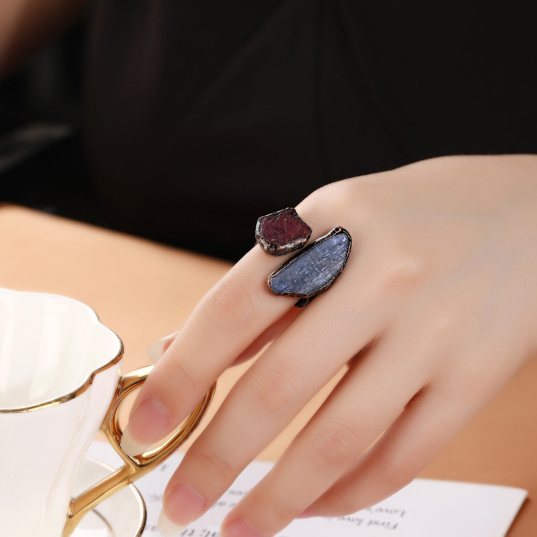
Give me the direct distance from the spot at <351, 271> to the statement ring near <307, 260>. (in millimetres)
14 mm
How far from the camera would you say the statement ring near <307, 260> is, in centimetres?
24.5 cm
